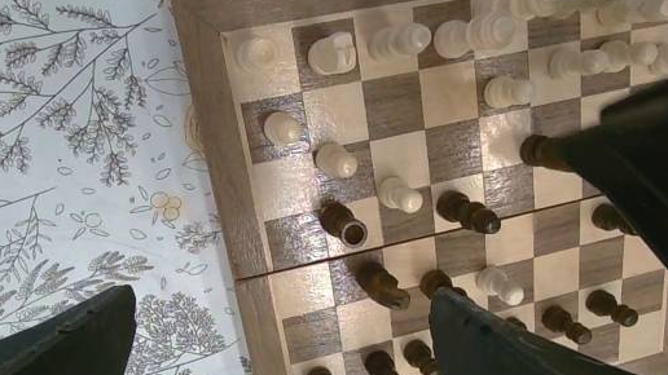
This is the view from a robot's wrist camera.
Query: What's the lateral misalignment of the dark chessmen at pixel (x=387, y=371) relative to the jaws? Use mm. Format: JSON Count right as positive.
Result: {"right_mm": 59}
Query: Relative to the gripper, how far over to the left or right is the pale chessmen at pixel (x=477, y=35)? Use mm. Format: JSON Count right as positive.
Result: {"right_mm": 84}
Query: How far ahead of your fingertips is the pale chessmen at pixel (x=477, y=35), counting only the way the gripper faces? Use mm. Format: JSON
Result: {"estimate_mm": 123}
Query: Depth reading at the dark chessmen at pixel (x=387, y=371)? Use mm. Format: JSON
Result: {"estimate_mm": 281}
